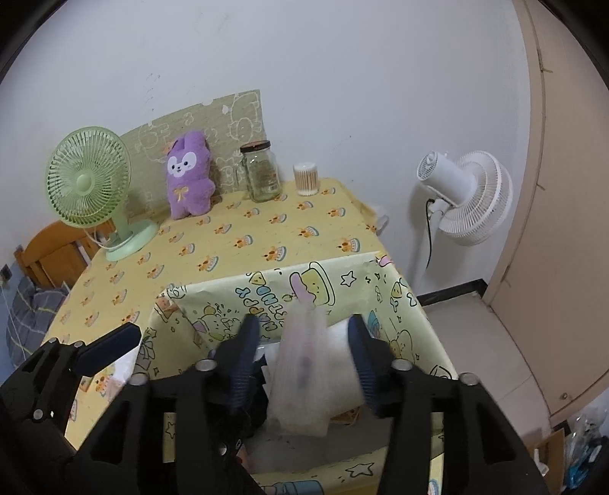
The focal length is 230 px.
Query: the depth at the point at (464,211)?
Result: about 50.1 cm
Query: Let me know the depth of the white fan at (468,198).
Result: about 48.7 cm
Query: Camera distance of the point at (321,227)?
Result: about 41.6 cm
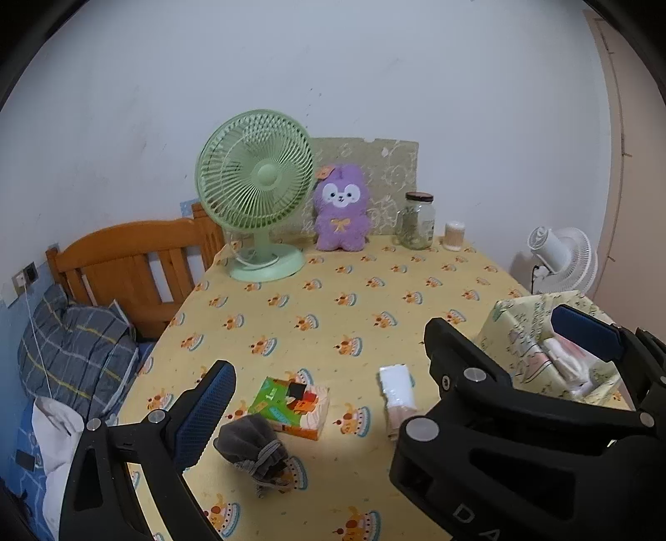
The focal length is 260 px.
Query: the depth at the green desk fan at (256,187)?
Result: about 36.6 cm
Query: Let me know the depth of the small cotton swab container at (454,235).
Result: about 61.0 cm
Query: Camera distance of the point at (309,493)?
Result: about 16.9 cm
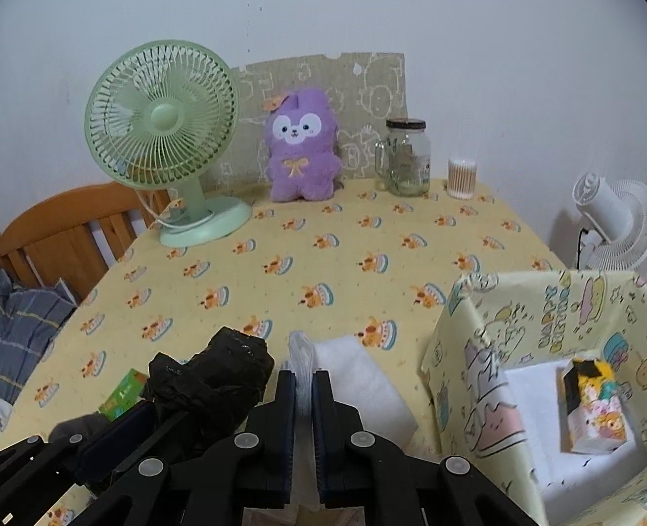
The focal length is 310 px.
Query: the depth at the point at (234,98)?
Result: about 37.3 cm
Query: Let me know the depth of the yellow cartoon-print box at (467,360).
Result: about 12.9 cm
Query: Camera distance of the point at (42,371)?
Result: about 23.5 cm
